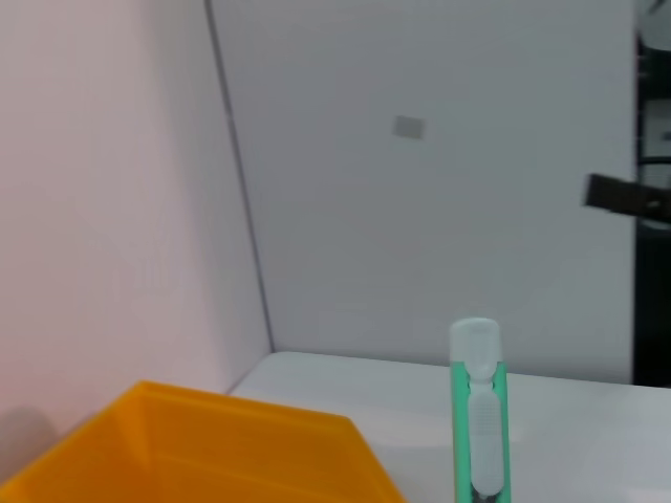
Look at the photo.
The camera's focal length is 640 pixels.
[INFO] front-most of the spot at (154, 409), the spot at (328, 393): spot at (154, 409)
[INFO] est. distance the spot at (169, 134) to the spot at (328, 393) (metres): 0.31
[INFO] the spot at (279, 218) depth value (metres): 0.71
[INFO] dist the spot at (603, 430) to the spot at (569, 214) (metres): 0.20
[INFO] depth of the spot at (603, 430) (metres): 0.56
